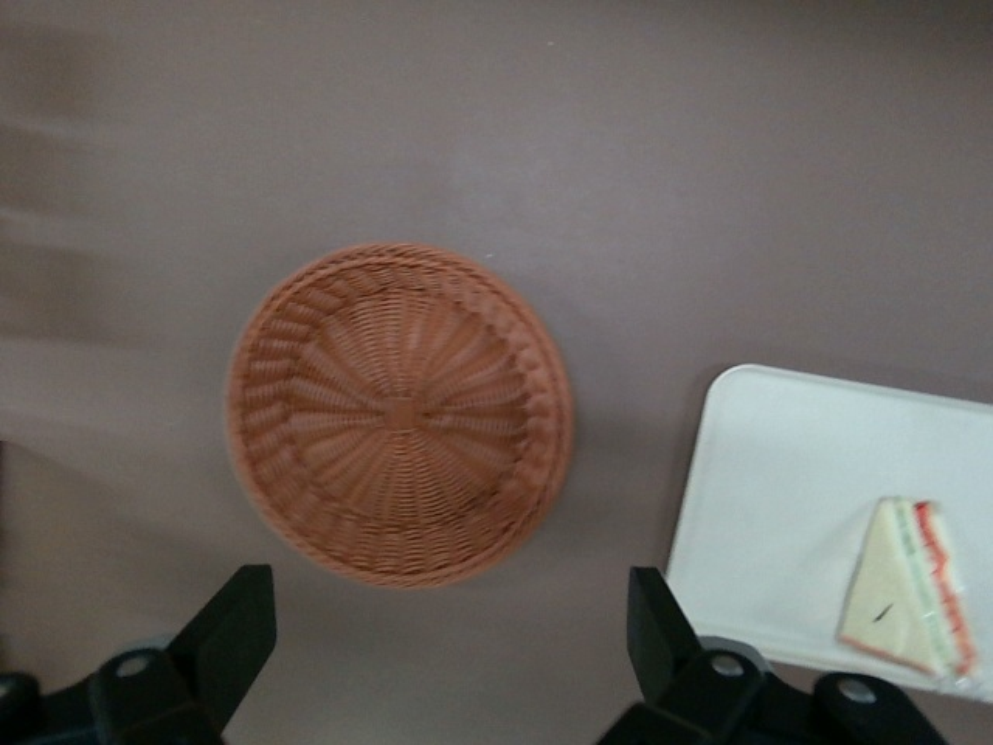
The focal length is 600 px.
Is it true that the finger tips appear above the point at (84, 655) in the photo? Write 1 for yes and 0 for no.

1

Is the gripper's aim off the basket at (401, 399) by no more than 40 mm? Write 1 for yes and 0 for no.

0

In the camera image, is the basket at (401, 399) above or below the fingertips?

above

